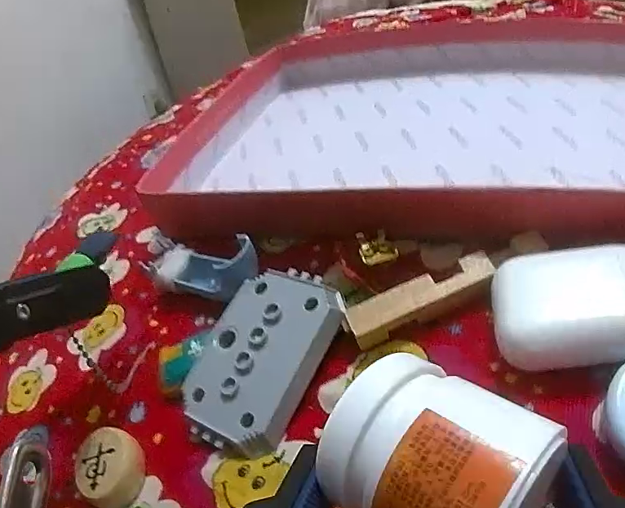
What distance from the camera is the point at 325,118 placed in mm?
306

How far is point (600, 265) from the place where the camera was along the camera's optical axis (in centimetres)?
13.9

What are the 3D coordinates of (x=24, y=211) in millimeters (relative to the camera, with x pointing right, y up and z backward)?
(-815, 144, -1235)

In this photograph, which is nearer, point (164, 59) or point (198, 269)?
point (198, 269)

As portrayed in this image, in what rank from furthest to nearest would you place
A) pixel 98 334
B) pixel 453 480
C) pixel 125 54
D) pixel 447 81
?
pixel 125 54 → pixel 447 81 → pixel 98 334 → pixel 453 480

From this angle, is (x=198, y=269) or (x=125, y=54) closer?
(x=198, y=269)

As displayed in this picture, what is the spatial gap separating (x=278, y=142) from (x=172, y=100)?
4.895 feet

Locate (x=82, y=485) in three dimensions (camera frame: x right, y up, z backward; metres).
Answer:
(-0.092, -0.080, -0.162)

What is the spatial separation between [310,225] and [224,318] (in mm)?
56

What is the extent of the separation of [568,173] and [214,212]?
0.161 meters

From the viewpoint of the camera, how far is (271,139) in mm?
310

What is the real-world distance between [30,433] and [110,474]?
81mm

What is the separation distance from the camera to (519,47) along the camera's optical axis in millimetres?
280

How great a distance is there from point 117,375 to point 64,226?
0.174 metres

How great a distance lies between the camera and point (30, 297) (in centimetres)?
14.6

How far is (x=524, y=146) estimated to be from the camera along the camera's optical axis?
22.2cm

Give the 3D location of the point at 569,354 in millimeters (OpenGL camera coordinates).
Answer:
(73, -28, -128)

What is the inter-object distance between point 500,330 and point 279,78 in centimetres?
28.0

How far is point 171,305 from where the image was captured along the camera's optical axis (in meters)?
0.232

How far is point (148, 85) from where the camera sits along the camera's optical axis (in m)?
1.543

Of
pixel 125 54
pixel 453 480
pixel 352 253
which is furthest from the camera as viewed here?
pixel 125 54

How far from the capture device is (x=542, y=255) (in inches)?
5.99
